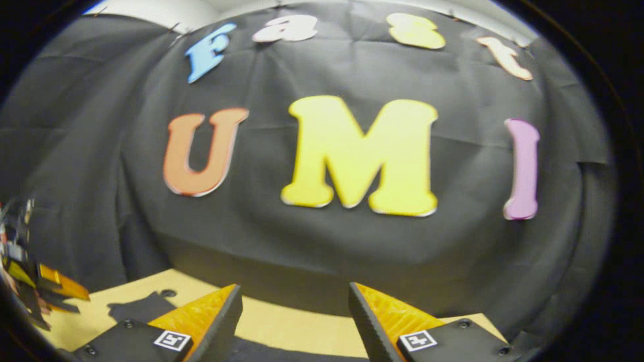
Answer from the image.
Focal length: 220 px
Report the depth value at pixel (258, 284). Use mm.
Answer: 600mm
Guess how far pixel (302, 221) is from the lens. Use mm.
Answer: 607mm
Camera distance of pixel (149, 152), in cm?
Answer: 69.3cm
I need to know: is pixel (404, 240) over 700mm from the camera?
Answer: no
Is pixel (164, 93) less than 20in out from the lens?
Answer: no
